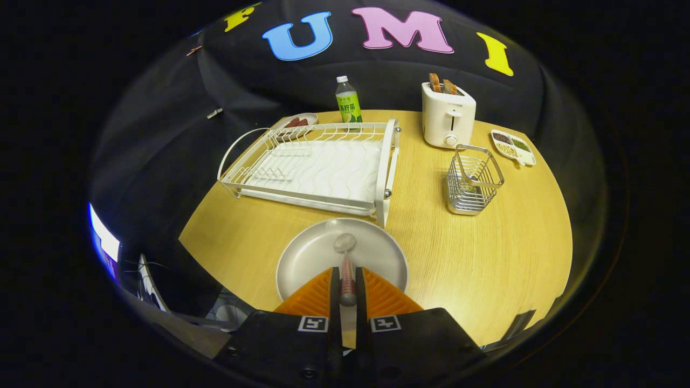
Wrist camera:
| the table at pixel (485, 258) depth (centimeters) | 20.2 |
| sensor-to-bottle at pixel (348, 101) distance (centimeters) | 40.5 |
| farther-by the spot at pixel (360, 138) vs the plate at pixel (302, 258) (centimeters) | 20.8 |
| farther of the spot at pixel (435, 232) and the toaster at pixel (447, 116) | toaster at pixel (447, 116) |
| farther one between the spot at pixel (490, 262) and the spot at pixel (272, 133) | spot at pixel (272, 133) |
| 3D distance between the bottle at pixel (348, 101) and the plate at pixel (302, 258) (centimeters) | 44.6 |
